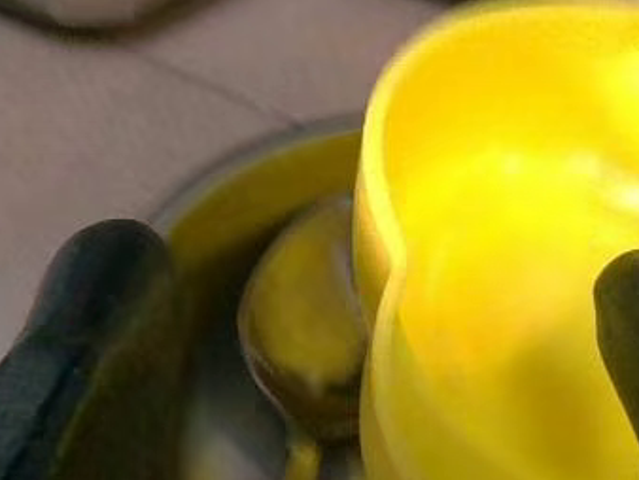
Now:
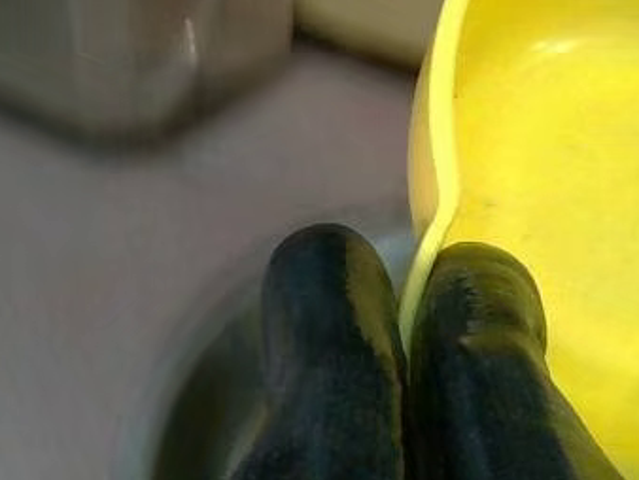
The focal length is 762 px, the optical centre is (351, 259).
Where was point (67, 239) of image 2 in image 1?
[24, 125]
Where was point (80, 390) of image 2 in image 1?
[23, 283]
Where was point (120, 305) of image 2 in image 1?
[74, 197]
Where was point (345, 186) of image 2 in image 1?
[328, 90]
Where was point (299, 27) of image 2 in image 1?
out of view
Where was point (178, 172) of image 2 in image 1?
[151, 64]
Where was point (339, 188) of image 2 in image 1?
[322, 91]
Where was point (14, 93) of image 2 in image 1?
out of view
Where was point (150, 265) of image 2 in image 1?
[111, 158]
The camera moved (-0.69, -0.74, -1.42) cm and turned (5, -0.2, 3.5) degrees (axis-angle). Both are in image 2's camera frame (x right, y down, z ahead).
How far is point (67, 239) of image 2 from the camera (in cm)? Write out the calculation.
Same point in image 1: (24, 125)
Lens distortion: small
With the camera's turn undone = (24, 125) rotated by (-5, 0.2, -3.5) degrees = (25, 213)
Disparity in x = 25 - 67 = -42 px
Pixels from centre = 25 - 351 = -326 px
Depth = (focal length * move right - pixels from centre * move ahead) / disparity = (762 * (-0.69) - (-326) * (-1.42)) / (-42) = (-525.78 - 462.92) / (-42) = -988.7 / (-42) = 23.5 cm
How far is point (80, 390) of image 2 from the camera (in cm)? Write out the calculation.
Same point in image 1: (23, 283)
Lens distortion: small
With the camera's turn undone = (23, 283) rotated by (-5, 0.2, -3.5) degrees = (28, 370)
Disparity in x = 28 - 80 = -52 px
Pixels from centre = 28 - 351 = -323 px
Depth = (focal length * move right - pixels from centre * move ahead) / disparity = (762 * (-0.69) - (-323) * (-1.42)) / (-52) = (-525.78 - 458.66) / (-52) = -984.44 / (-52) = 18.9 cm
